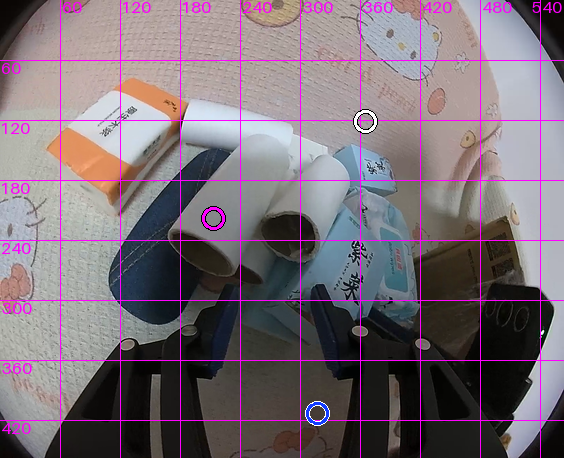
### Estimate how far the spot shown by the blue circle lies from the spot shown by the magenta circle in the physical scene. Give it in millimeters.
226

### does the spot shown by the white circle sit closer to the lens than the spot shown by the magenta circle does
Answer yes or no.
No.

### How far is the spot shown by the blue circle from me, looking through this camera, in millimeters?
170

